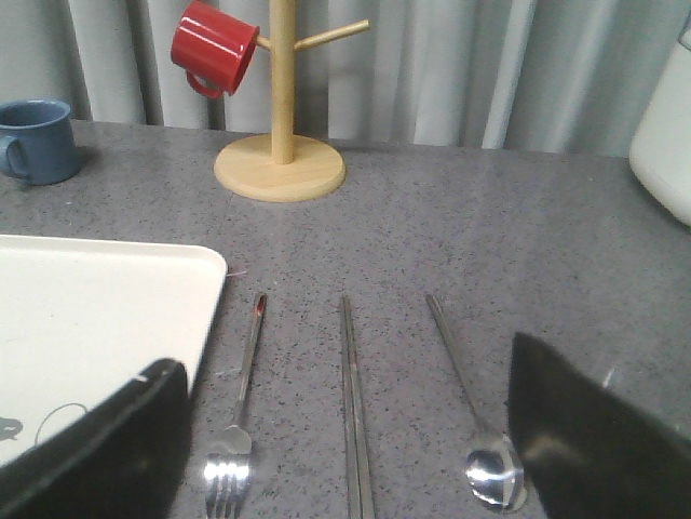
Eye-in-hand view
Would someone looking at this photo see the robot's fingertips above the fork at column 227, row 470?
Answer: Yes.
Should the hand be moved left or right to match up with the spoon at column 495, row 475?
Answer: Pretty sure it's right.
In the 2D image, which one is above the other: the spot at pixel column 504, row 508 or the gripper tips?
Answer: The gripper tips appear above the spot at pixel column 504, row 508 in the 2D image.
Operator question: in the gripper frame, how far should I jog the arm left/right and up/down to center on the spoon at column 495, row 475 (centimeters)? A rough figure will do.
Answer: In the tool frame, pointing the fingers straight at the spoon at column 495, row 475 calls for a shift of 9 centimetres to the right and 17 centimetres down.
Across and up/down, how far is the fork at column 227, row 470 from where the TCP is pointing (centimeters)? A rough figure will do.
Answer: Correction is 7 centimetres to the left and 16 centimetres down.
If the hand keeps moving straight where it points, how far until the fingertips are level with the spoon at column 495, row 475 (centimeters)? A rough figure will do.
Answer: 16 centimetres ahead.
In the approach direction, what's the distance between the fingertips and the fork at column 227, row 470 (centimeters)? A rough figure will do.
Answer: About 15 centimetres.
